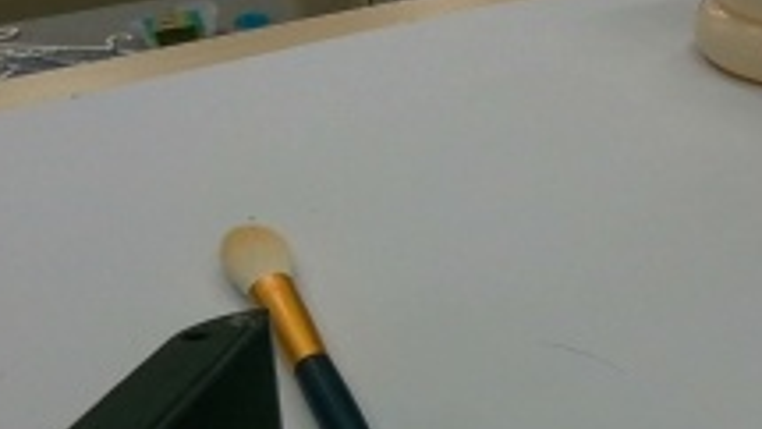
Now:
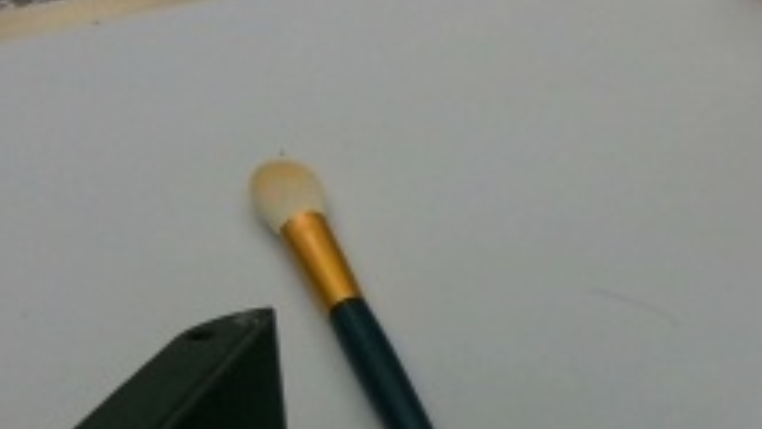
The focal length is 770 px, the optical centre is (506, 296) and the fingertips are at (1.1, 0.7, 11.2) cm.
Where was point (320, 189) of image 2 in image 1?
[288, 252]
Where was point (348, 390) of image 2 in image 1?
out of view
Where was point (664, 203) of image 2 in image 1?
[614, 260]
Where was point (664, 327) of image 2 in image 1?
[614, 377]
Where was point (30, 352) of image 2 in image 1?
[1, 407]
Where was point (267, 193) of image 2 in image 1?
[237, 255]
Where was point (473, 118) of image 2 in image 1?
[434, 183]
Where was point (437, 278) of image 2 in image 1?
[399, 334]
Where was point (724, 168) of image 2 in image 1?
[670, 226]
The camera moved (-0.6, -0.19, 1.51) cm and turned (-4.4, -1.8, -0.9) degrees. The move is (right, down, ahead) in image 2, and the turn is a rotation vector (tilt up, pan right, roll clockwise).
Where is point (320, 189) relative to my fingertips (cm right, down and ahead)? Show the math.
Match in image 1: (288, 252)
Lens distortion: small
With the camera's turn undone = (288, 252) rotated by (4.4, 1.8, 0.9) degrees = (314, 190)
Disparity in x = 314 − 320 = -6 px, too small to triangulate
Depth by eye ≈ 27.2 cm
Right of the camera = (x − centre x) × depth ÷ focal length = (320 − 506) × 27.2 ÷ 770 = -6.6 cm
Down from the camera = (y − centre y) × depth ÷ focal length = (189 − 296) × 27.2 ÷ 770 = -3.8 cm
Offset = (right, down, depth) − fingertips = (-6.6, -3.8, 27.2) − (1.1, 0.7, 11.2) = (-7.7, -4.5, 16.0) cm
Between the fingers? no
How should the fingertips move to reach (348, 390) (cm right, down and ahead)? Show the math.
Match in image 1: out of view, so can't triangulate
Depth by eye ≈ 21.2 cm
Right of the camera = (x − centre x) × depth ÷ focal length = (348 − 506) × 21.2 ÷ 770 = -4.4 cm
Down from the camera = (y − centre y) × depth ÷ focal length = (390 − 296) × 21.2 ÷ 770 = 2.6 cm
Offset = (right, down, depth) − fingertips = (-4.4, 2.6, 21.2) − (1.1, 0.7, 11.2) = (-5.5, 1.9, 10.0) cm
Between the fingers? no
